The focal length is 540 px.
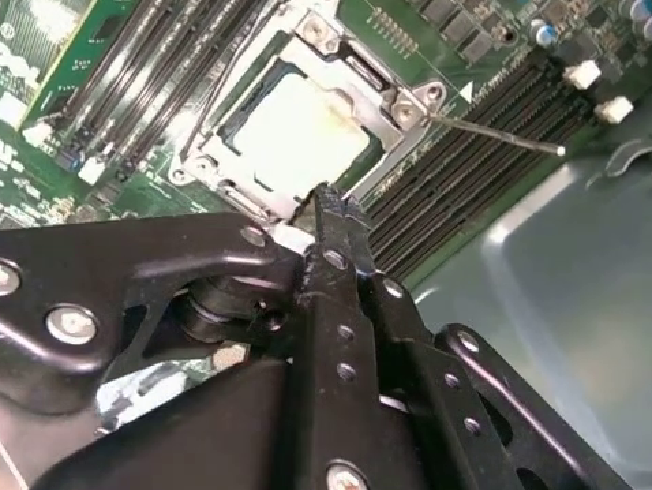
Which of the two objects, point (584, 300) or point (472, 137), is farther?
point (472, 137)

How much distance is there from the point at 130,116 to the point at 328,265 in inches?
5.23

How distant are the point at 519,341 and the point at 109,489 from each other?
171mm

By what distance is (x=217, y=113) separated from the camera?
21.2 centimetres

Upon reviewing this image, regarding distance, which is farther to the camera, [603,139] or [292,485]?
[603,139]

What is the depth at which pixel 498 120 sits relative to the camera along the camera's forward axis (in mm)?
219

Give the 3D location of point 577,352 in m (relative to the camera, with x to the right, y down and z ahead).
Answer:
(0.081, 0.035, 0.178)

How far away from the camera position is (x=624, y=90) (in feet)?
0.712

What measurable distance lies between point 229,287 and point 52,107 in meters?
0.129

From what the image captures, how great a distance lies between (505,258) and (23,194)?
0.210 m

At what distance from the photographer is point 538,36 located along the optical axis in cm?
19.7

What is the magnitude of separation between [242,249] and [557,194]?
17.2 cm

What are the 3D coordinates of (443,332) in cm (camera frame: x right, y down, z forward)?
(2.6, 2.0, 12.2)

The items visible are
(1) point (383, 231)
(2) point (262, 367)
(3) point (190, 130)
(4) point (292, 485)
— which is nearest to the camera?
(4) point (292, 485)

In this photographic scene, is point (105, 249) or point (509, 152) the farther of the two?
point (509, 152)

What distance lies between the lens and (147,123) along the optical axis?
21.3 centimetres

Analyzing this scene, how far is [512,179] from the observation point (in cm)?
23.4

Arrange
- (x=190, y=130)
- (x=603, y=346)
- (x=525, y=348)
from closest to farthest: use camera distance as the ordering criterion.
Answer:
(x=603, y=346)
(x=525, y=348)
(x=190, y=130)

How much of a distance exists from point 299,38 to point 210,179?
6.7 cm

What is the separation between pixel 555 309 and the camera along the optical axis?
0.196 metres

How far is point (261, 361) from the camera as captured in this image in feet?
0.278

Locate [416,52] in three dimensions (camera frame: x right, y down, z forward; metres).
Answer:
(0.034, -0.072, 0.206)

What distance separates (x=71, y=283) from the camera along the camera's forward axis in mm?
73
